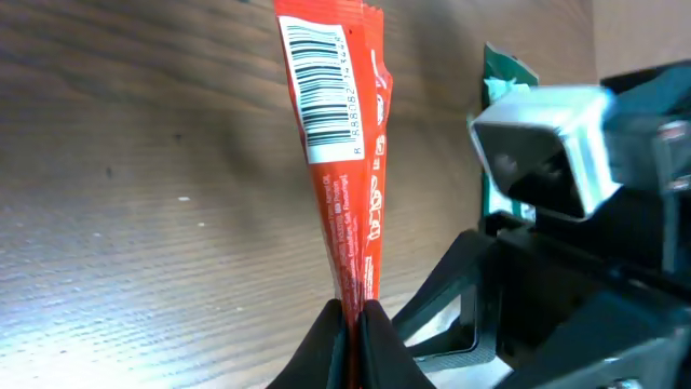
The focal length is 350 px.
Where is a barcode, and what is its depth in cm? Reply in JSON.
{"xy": [315, 44], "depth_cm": 8.5}
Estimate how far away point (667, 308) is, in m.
0.106
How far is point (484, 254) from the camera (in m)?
0.150
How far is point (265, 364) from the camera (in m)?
0.231
